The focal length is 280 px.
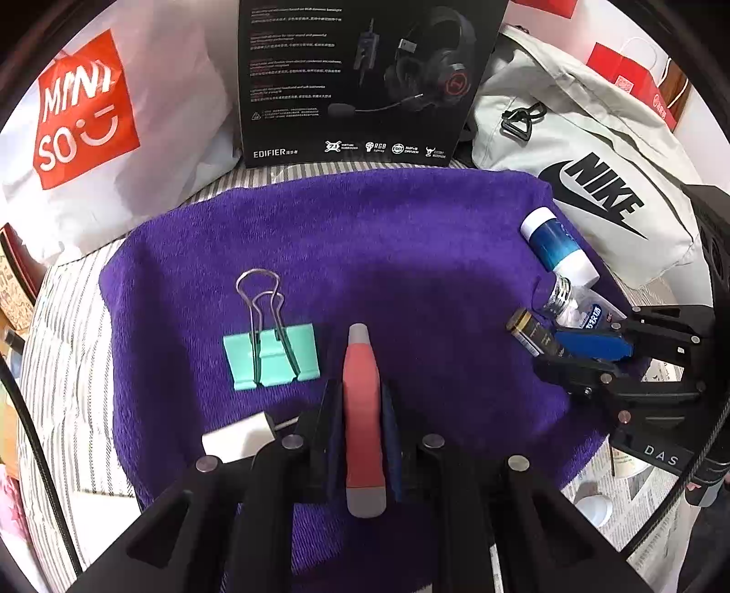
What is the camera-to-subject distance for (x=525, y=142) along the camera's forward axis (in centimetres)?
20.3

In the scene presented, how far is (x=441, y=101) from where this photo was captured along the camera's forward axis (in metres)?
0.189

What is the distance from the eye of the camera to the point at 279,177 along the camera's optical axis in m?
0.212

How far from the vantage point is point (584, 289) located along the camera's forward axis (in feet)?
0.467

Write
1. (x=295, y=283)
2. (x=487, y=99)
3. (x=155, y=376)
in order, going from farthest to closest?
(x=487, y=99), (x=295, y=283), (x=155, y=376)

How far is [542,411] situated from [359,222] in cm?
16.5

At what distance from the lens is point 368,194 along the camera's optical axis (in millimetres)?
171

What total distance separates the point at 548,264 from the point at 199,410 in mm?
249

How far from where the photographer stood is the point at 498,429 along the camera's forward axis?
0.125 m

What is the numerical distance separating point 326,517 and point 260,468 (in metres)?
0.057

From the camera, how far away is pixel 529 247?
20.2 cm

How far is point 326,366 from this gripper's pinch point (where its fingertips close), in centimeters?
2.0

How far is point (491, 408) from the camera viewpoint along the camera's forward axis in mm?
131

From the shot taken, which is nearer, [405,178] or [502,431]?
[502,431]

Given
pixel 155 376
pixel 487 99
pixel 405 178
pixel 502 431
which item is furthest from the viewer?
pixel 487 99

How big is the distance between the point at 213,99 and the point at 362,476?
25.2 cm

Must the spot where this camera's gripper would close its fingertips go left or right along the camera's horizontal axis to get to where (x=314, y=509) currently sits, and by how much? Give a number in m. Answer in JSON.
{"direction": "left", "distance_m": 0.020}

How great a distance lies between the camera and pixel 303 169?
0.726ft

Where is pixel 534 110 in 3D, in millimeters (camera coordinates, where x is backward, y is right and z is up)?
(-183, 175, 209)

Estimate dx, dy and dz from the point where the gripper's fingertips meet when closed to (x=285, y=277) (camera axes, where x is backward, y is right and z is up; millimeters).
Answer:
(-24, -42, 57)

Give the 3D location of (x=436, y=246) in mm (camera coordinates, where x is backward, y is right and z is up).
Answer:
(-183, 52, 49)

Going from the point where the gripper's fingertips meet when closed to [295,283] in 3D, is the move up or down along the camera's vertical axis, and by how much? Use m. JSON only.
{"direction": "up", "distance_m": 0.053}

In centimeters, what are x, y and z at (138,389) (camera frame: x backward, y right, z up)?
(-8.8, -9.4, -3.1)

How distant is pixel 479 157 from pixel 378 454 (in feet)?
0.995

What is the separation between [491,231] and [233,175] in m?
0.227

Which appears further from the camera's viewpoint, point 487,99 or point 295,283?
point 487,99
